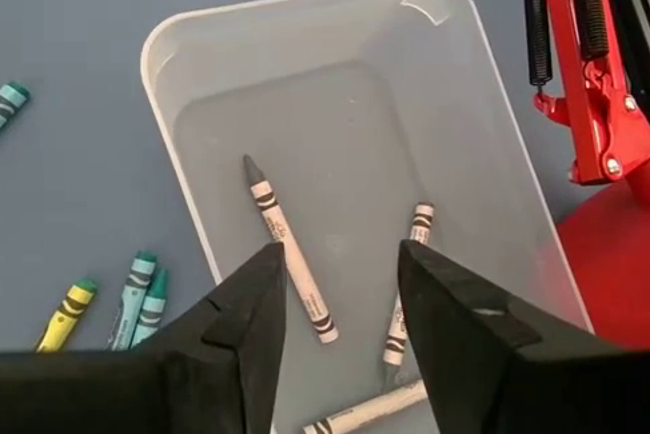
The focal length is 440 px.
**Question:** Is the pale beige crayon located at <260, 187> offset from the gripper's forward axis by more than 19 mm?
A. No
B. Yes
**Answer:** B.

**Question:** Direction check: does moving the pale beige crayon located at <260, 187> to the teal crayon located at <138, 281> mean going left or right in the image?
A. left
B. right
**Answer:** A.

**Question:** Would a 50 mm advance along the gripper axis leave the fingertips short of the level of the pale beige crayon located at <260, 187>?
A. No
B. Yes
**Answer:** B.

